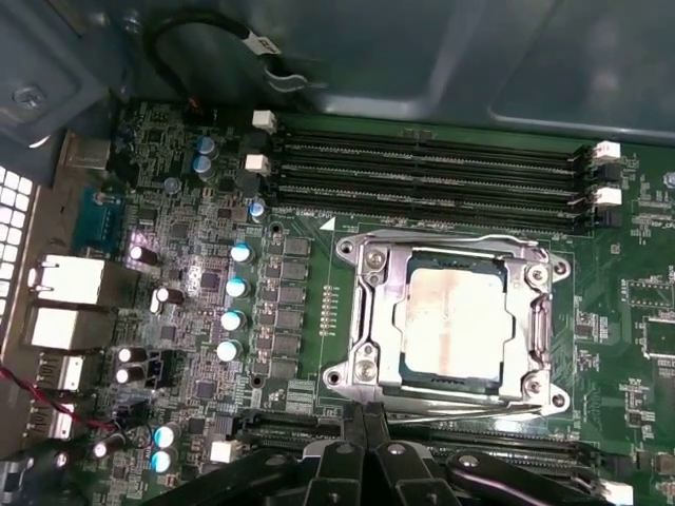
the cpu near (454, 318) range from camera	0.172 metres
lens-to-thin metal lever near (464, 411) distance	0.172 metres
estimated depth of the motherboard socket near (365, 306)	0.177 metres
